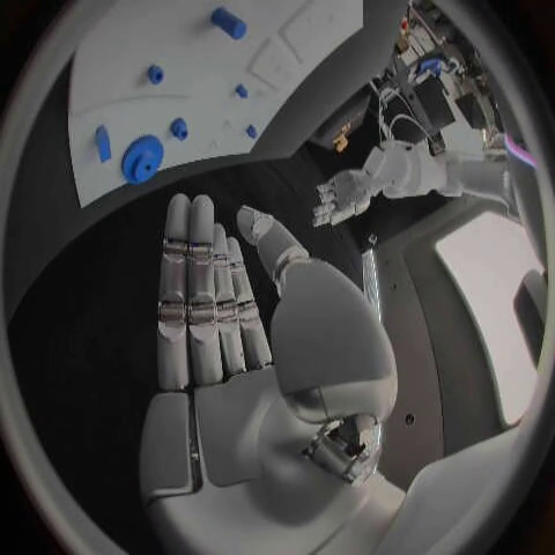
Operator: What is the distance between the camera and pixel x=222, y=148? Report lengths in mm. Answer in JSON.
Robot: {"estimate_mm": 280}
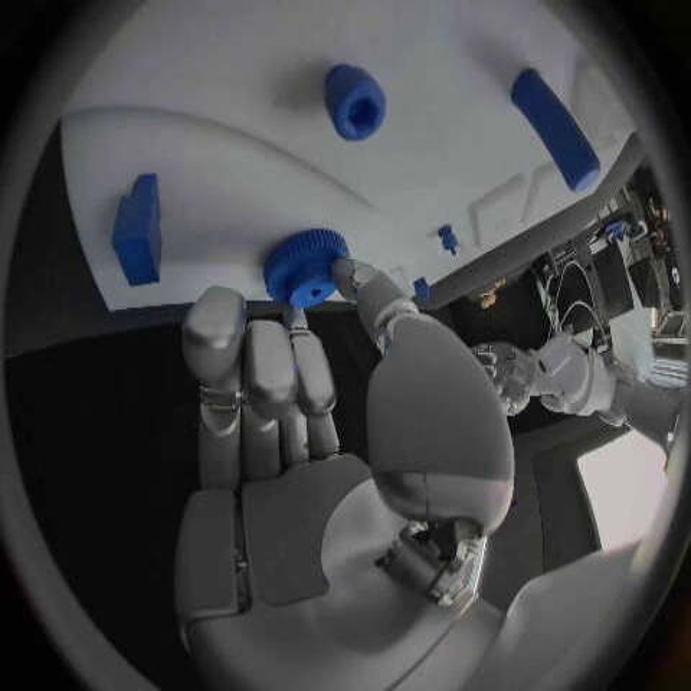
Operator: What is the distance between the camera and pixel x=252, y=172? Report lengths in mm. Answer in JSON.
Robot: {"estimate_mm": 58}
